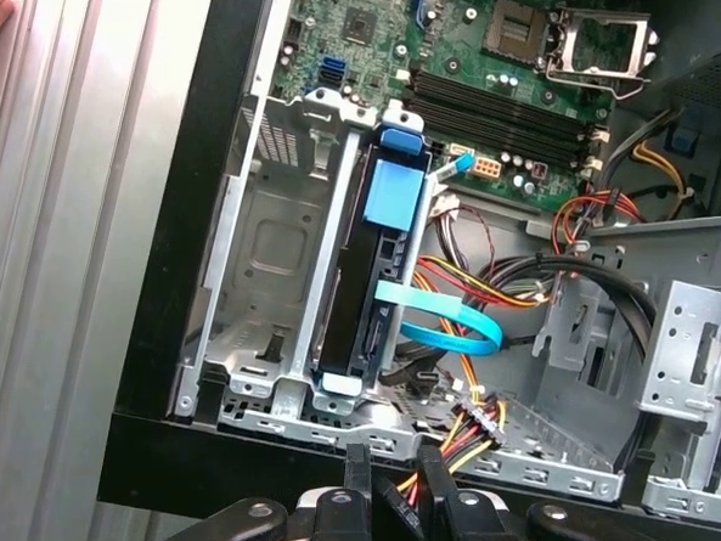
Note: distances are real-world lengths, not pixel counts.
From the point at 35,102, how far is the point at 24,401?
8.28 inches

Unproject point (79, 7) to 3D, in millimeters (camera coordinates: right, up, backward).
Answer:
(-195, 182, -335)

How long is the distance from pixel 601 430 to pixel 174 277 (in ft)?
0.834

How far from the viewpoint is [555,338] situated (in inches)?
12.45

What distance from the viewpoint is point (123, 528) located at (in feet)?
1.141

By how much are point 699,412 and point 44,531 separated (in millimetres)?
424

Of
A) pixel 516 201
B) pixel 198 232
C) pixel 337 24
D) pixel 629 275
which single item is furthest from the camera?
pixel 516 201

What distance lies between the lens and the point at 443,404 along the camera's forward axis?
12.19 inches

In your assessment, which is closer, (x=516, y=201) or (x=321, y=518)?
(x=321, y=518)

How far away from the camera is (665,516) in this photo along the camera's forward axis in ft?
0.685

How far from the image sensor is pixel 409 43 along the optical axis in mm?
342

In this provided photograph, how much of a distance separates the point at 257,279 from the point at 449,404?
0.160 meters

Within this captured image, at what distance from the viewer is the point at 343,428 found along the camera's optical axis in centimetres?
19.5

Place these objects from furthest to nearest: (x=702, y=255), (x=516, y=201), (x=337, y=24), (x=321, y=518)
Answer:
1. (x=516, y=201)
2. (x=337, y=24)
3. (x=702, y=255)
4. (x=321, y=518)

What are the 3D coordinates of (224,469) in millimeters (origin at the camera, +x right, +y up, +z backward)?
(-52, -76, -182)

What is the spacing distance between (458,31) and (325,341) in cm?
26.1

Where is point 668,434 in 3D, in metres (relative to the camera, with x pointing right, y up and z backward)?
(0.152, -0.081, -0.233)

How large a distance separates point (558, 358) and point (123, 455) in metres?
0.261

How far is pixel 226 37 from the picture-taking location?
17.8 centimetres

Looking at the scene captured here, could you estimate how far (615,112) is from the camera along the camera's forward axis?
37.1cm

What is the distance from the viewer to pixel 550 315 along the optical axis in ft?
1.023

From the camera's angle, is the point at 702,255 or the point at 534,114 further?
the point at 534,114

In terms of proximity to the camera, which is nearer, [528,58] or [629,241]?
[629,241]
